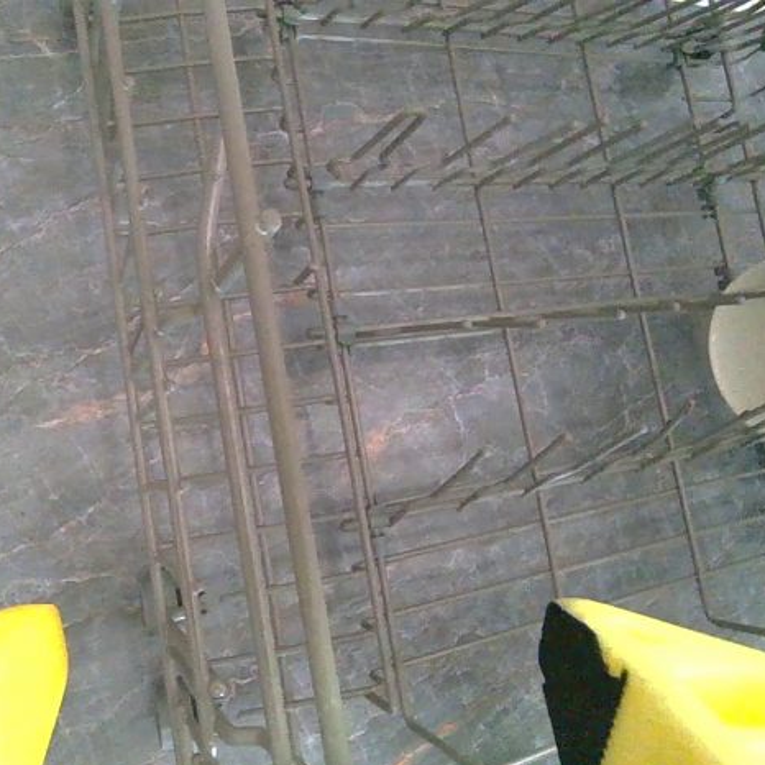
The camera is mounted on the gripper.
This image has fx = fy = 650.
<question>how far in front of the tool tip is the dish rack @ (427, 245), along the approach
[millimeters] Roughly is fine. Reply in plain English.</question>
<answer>I'd say 352 mm.</answer>
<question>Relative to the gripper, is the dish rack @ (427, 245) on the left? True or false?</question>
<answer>false</answer>
